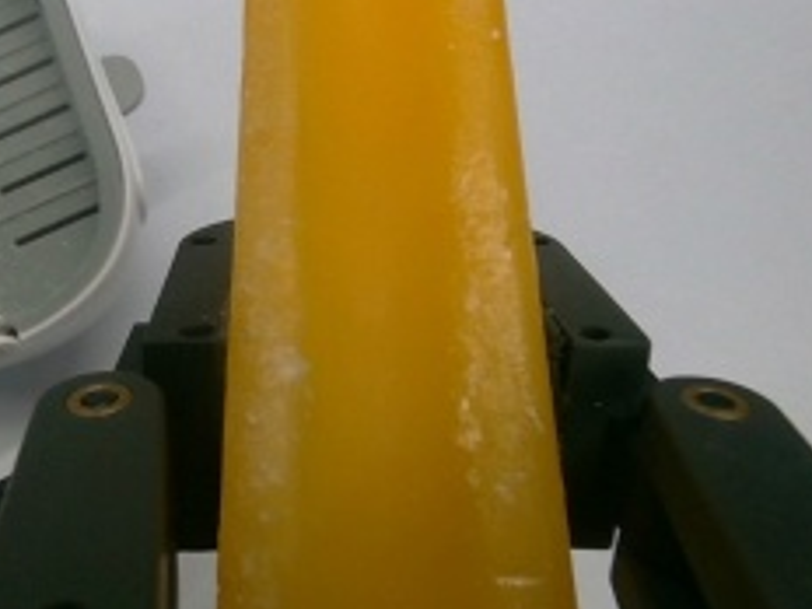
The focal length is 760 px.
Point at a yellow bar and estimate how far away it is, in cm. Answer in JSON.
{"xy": [393, 607], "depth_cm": 6.7}
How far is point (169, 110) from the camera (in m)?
0.26
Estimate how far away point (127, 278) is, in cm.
23.8
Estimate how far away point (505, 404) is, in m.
0.07
